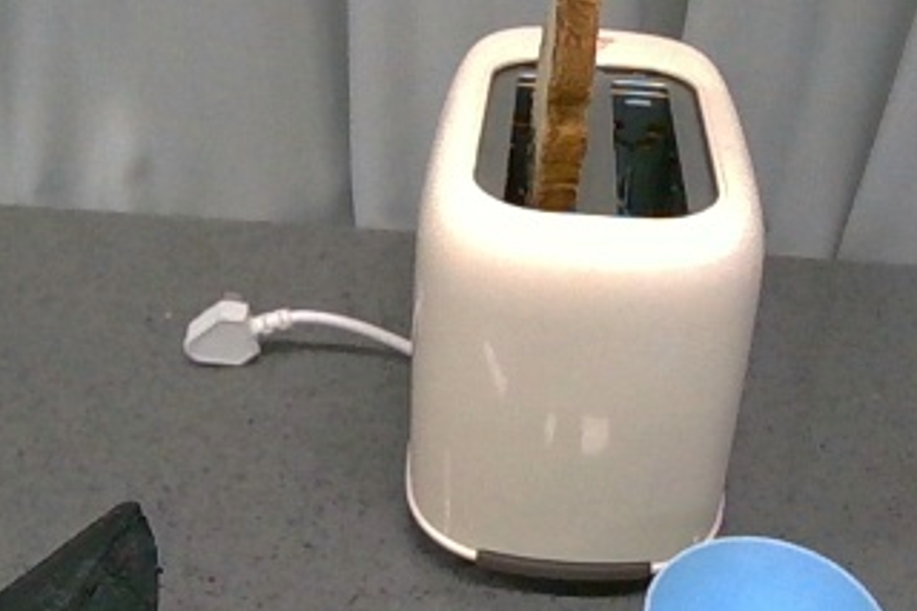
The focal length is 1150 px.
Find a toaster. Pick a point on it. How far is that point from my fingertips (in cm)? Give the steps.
Where the fingertips would meet: at (636, 546), depth ≈ 10.2 cm
Toaster: at (583, 337), depth ≈ 40.3 cm
Ahead = object depth - fingertip depth = 40.3 - 10.2 = 30.1 cm
Right of the fingertips ≈ 1.2 cm
Down from the fingertips ≈ -1.9 cm
Total distance = √(ahead² + right² + down²) = √(30.1² + 1.2² + (-1.9)²) = 30.2 cm
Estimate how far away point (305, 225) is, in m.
0.731
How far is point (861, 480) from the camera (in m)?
0.547
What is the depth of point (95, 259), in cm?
68.1
